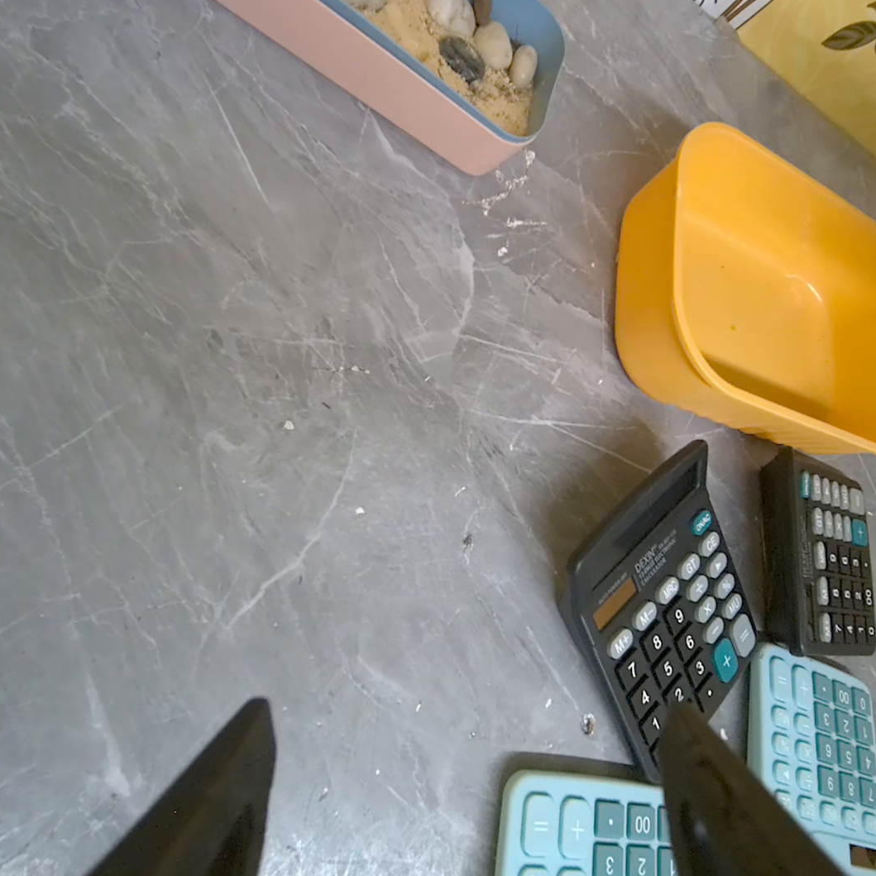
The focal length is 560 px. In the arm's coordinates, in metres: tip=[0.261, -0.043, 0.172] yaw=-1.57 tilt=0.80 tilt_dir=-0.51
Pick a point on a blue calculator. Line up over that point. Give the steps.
Blue calculator: at (583, 872)
Where the gripper would land: (286, 617)
Error right in the picture ≈ 0.141 m
Error up in the picture ≈ -0.114 m
Picture right, in the arm's axes = (cos(yaw), sin(yaw)) = (cos(-1.57), sin(-1.57)) = (0.001, -1.000)
Picture up, in the arm's axes = (-sin(yaw), cos(yaw)) = (1.000, 0.001)
Move = error right × picture right + error up × picture up = 0.141 × (0.001, -1.000) + (-0.114) × (1.000, 0.001) = (-0.114, -0.141) m
New position = tip + move = (0.261, -0.043) + (-0.114, -0.141) = (0.147, -0.184) m
Distance to move = √((-0.114)² + (-0.141)²) = 0.181 m
Lined up before the move (within 0.02 m)? 0.181 ≥ 0.02, so no
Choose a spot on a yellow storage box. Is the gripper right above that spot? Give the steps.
Yellow storage box: at (765, 299)
Where the gripper would land: (286, 617)
Error right in the picture ≈ 0.347 m
Error up in the picture ≈ 0.201 m
Picture right, in the arm's axes = (cos(yaw), sin(yaw)) = (cos(-1.57), sin(-1.57)) = (0.001, -1.000)
Picture up, in the arm's axes = (-sin(yaw), cos(yaw)) = (1.000, 0.001)
Move = error right × picture right + error up × picture up = 0.347 × (0.001, -1.000) + 0.201 × (1.000, 0.001) = (0.201, -0.347) m
New position = tip + move = (0.261, -0.043) + (0.201, -0.347) = (0.462, -0.390) m
Distance to move = √(0.201² + (-0.347)²) = 0.401 m
Lined up (within 0.02 m)? 0.401 ≥ 0.02, so no
